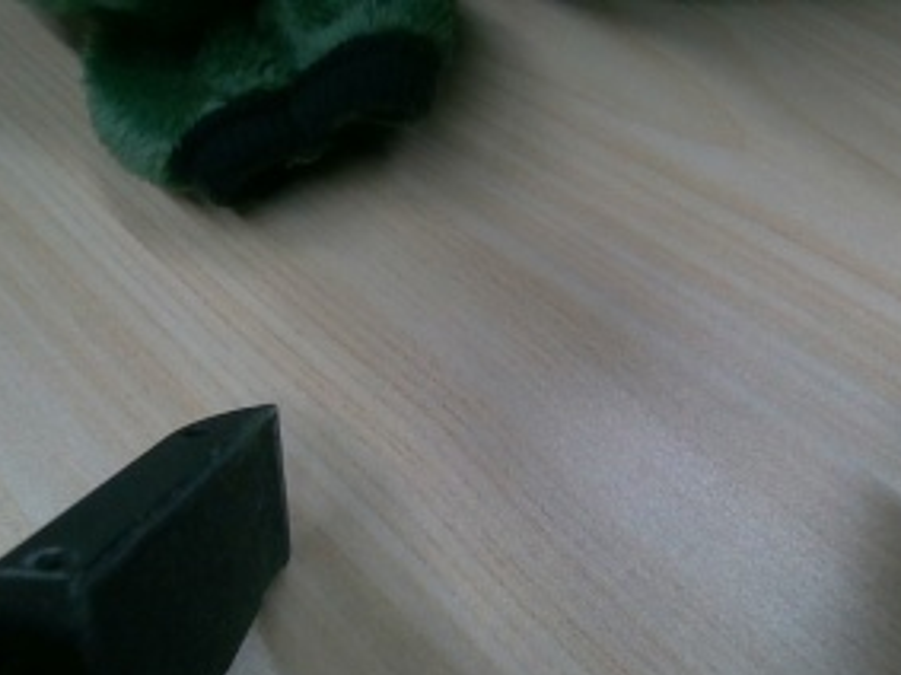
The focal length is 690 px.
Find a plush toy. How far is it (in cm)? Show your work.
Pixel: (234, 84)
Opposite edges: (90, 101), (428, 101)
Span in the image = 428 − 90 = 338 px
Real span ≈ 5.6 cm
Distance = focal length × real span ÷ span in the image = 690 × 5.6 ÷ 338 = 11.4 cm
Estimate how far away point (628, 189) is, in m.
0.129
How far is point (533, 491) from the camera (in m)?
0.102
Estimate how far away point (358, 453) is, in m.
0.105
